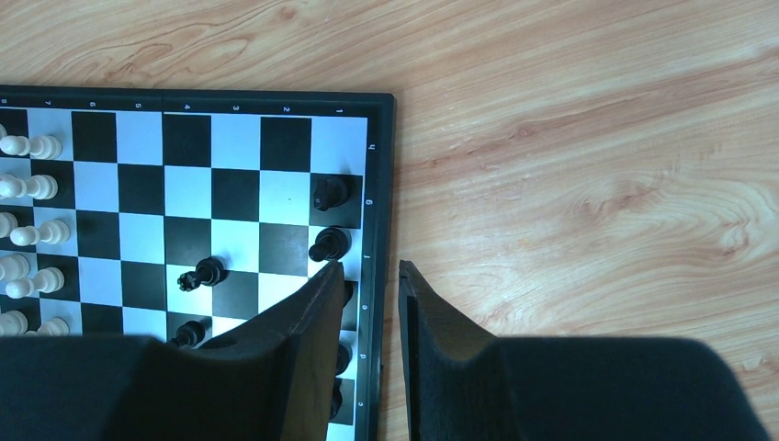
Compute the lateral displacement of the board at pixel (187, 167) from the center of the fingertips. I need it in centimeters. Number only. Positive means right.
-11.7
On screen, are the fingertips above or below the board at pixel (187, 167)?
below
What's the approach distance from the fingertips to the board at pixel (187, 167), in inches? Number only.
3.9
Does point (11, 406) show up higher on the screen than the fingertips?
no
